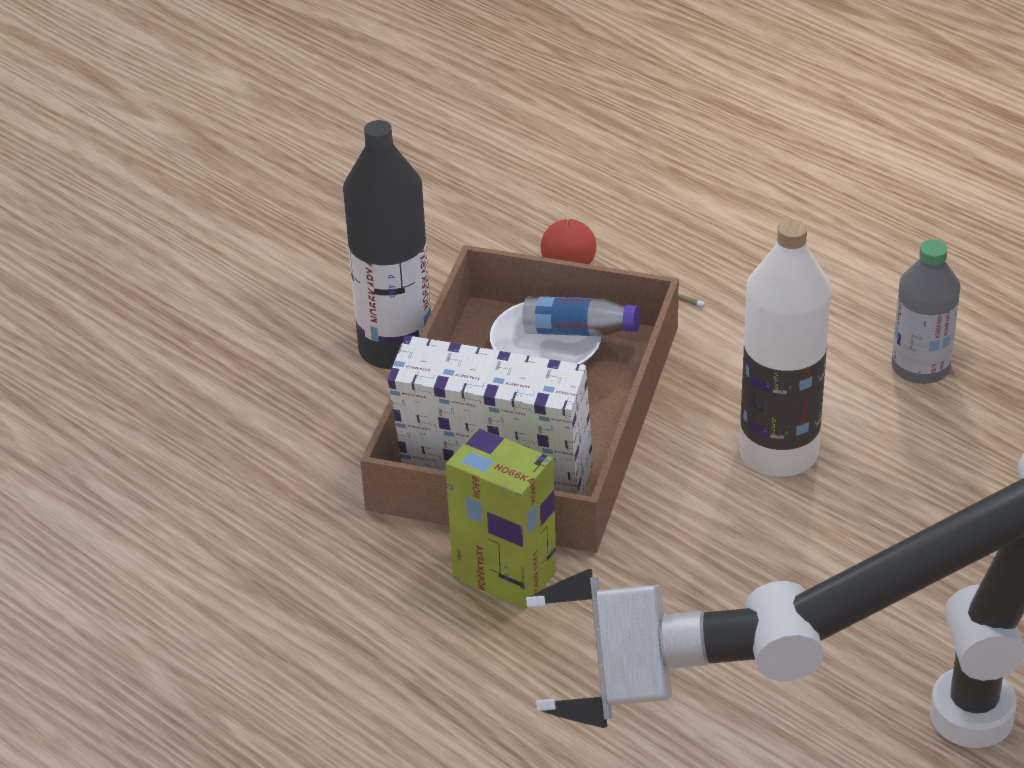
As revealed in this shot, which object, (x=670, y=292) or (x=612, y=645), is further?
(x=670, y=292)

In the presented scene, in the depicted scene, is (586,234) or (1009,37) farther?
(1009,37)

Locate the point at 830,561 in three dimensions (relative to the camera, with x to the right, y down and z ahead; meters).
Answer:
(0.336, 0.187, 2.529)

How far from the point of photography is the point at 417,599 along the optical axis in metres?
2.506

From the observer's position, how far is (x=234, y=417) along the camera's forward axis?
8.942 ft

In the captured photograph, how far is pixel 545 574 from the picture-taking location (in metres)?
2.505

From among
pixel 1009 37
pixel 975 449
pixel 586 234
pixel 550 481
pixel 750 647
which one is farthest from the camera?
pixel 1009 37

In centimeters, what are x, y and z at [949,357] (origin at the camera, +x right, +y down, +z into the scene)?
(49.7, -3.0, 272.6)

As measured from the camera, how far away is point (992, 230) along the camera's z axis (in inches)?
115.68

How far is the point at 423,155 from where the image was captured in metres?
3.088

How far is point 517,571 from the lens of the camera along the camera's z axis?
2.459 metres

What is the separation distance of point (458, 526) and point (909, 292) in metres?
0.589

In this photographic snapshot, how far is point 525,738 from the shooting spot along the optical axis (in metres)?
2.363

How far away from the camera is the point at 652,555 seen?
2.544 metres

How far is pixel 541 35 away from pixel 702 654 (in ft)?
4.344

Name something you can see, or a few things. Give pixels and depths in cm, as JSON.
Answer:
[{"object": "bottle", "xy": [784, 357], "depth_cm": 251.2}]

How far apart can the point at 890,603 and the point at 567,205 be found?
971 millimetres

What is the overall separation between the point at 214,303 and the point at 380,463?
1.414ft
